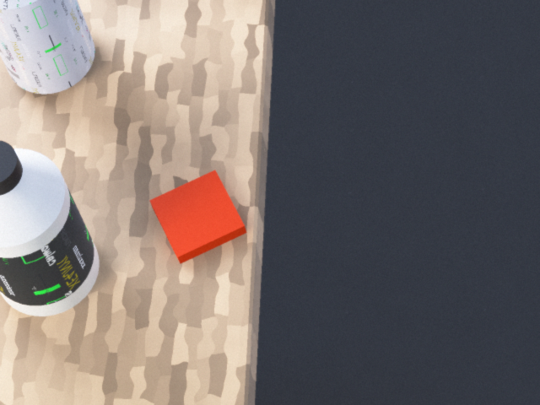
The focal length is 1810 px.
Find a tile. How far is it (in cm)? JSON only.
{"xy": [197, 216], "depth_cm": 114.1}
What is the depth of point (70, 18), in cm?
116.2
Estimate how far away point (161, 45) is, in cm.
122.0
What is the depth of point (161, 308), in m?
1.123
